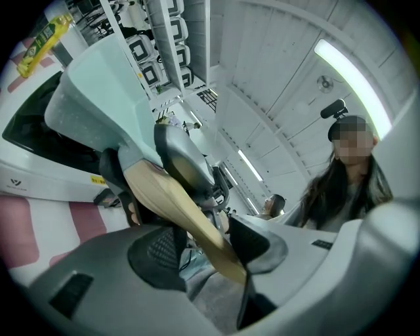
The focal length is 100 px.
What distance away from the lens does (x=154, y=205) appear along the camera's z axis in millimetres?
79

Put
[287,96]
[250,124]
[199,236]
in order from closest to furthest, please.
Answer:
[199,236] → [287,96] → [250,124]

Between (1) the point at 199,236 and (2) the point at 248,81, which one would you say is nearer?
(1) the point at 199,236

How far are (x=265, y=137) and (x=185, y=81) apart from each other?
7.114ft

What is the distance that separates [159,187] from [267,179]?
3.799 meters

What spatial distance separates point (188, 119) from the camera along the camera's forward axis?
4411mm

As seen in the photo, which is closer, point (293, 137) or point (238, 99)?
point (293, 137)

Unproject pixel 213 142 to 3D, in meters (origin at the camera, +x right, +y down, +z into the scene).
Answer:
(0.104, -1.193, 4.494)

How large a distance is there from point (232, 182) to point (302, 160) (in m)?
3.356

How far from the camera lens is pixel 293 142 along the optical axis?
1646 mm

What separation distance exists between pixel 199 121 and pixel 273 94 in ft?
11.535

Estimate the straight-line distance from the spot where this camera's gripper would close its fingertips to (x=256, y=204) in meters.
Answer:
4.964

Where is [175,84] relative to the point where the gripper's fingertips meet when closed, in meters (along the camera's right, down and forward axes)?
(-0.558, -1.384, 1.117)

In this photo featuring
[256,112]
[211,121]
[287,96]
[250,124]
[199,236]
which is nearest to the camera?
[199,236]

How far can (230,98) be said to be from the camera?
2.421 m

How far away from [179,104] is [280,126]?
475.0cm

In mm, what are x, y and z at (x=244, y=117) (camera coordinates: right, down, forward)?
(936, -1429, 2499)

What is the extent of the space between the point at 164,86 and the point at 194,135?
3.193m

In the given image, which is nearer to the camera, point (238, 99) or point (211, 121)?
point (238, 99)

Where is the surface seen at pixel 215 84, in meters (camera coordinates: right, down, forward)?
(0.081, -1.387, 1.360)

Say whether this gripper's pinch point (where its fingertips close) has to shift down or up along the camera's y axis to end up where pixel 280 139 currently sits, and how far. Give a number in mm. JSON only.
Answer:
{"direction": "up", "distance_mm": 657}

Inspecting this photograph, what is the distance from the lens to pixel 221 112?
3.068 m

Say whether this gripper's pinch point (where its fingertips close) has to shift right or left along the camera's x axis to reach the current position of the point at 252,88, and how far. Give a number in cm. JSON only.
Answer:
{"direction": "right", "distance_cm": 89.5}

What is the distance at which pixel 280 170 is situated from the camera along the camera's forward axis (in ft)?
7.980

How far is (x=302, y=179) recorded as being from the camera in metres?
1.743

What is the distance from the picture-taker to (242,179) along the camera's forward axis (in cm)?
471.1

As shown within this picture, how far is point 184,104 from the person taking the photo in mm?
4451
